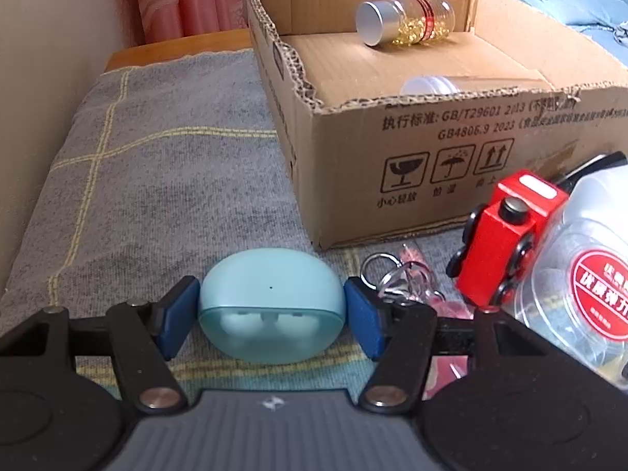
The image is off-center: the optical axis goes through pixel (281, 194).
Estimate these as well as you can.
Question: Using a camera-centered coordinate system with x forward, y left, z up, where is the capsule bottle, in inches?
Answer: (11.6, -4.5, 5.9)

